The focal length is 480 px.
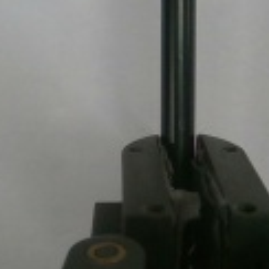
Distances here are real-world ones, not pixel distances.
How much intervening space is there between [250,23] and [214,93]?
0.023 meters

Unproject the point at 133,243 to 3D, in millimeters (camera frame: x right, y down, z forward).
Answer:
(0, 17, 73)

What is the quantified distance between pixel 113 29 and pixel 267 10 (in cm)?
4.5

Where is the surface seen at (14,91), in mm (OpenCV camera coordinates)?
(-36, -13, 145)

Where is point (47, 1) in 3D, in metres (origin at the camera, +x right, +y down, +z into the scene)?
(-0.026, -0.040, 0.147)

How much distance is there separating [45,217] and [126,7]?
0.218 feet

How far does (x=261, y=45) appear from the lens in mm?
137

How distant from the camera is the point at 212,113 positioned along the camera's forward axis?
13.7 cm

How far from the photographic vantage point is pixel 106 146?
0.460 ft

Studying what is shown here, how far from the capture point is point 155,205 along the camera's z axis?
0.078m

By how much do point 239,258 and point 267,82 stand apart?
7.4 centimetres

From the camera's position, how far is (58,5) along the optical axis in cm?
14.6

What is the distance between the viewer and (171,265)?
7.5cm

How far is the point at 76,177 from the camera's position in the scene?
0.462 feet

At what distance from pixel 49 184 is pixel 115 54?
0.043m

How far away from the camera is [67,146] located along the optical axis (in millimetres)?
142

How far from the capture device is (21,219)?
0.465 feet

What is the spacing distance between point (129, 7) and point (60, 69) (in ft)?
0.089
